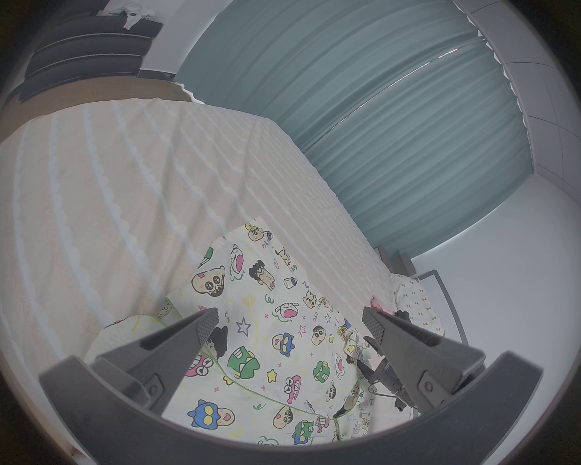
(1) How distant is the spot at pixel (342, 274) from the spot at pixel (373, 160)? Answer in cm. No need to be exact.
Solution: About 108 cm, straight-line.
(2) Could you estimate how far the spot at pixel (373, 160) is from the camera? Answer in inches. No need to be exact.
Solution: It's about 45 in away.
